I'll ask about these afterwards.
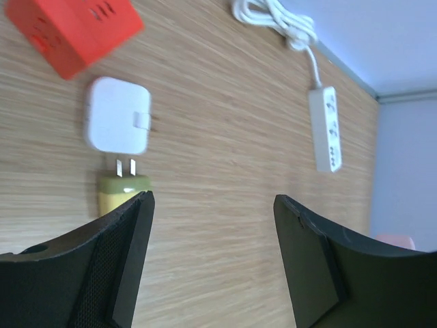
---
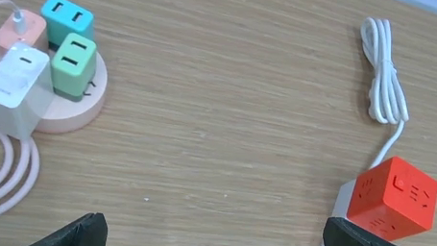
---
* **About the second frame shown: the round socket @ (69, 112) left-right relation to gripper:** left
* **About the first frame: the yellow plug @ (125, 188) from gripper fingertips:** 12 centimeters
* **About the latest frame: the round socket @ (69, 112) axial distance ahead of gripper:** 18 centimeters
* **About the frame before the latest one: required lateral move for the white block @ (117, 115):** left
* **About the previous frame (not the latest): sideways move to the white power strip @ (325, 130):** right by 20 centimeters
